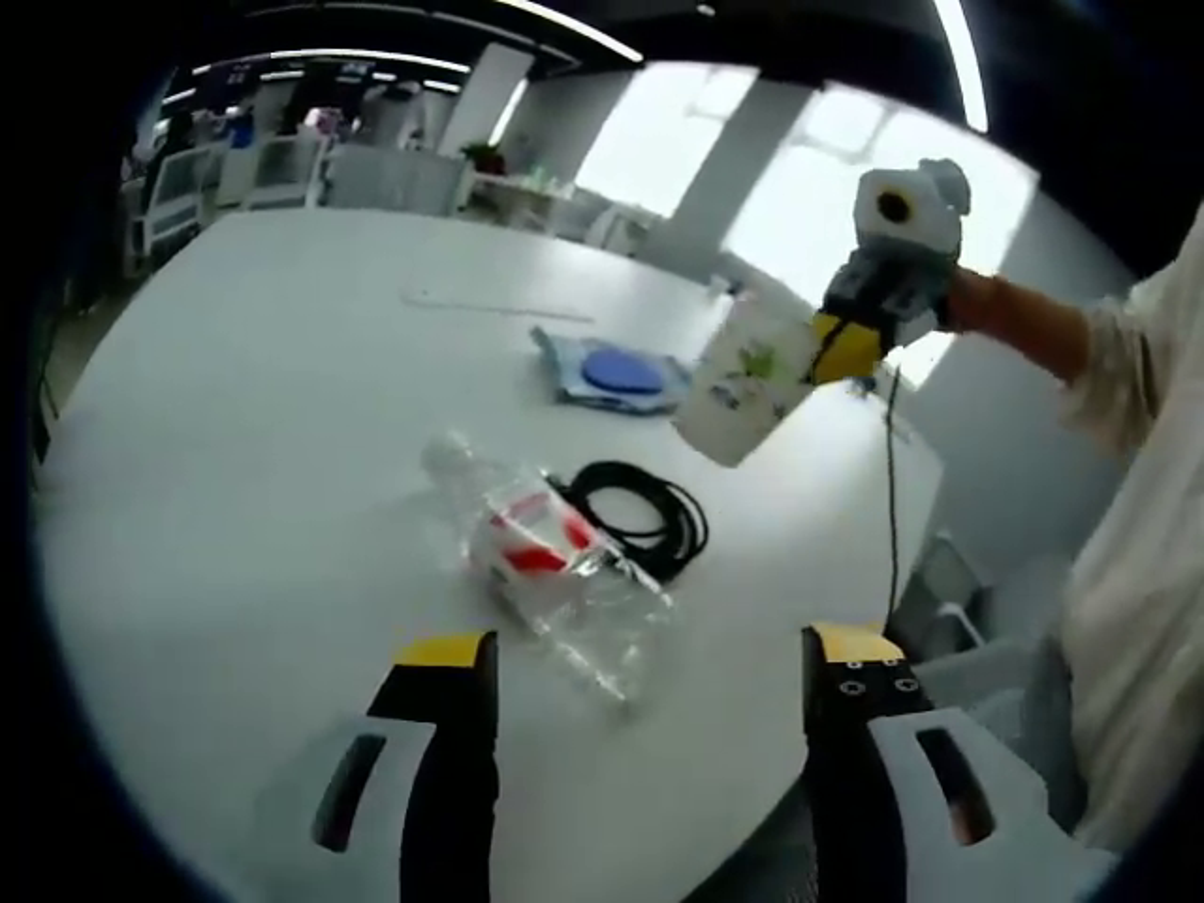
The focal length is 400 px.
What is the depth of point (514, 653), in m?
0.180
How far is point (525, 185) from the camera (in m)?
2.556
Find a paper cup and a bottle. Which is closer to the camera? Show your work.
Paper cup: pixel (749, 375), depth ≈ 19.5 cm
Bottle: pixel (554, 569), depth ≈ 17.1 cm
Compare the depths: 17.1 < 19.5
Closer: bottle
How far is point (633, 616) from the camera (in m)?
0.188
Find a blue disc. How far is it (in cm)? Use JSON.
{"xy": [616, 371], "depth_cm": 44.5}
